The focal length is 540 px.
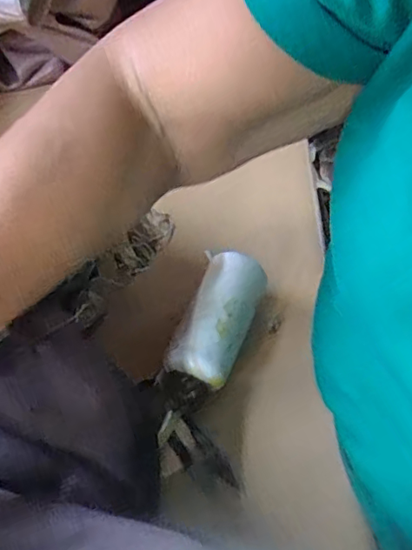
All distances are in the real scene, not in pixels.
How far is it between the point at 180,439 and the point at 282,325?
0.11 meters

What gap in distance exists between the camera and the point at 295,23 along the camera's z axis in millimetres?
234

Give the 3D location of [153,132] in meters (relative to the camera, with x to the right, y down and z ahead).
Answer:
(-0.025, -0.068, 0.270)

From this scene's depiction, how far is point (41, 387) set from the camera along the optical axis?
0.29 m

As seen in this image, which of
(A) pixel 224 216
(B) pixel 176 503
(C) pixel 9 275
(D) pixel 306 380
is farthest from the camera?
(A) pixel 224 216

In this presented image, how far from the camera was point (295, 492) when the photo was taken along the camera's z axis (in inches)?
13.54

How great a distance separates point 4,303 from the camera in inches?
9.77

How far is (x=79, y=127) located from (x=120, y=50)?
0.04 meters

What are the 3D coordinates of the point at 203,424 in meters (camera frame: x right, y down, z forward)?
(-0.001, 0.103, 0.369)

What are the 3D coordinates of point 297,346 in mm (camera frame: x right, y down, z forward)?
(67, 52, 390)

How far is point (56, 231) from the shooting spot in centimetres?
25.5

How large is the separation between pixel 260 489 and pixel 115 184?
21.6cm

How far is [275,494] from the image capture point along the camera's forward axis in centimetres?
34.4

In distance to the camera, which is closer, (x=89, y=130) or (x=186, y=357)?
(x=89, y=130)

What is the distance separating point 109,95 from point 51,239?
72mm

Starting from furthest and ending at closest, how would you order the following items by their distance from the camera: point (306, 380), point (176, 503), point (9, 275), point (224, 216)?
point (224, 216), point (306, 380), point (176, 503), point (9, 275)

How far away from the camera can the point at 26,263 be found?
249mm

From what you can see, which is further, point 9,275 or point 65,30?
point 65,30

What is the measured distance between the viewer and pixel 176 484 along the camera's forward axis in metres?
0.35

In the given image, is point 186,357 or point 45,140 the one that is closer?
point 45,140

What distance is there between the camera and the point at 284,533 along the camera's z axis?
0.33m

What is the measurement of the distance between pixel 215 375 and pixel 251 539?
0.349ft

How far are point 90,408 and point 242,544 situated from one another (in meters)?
0.13
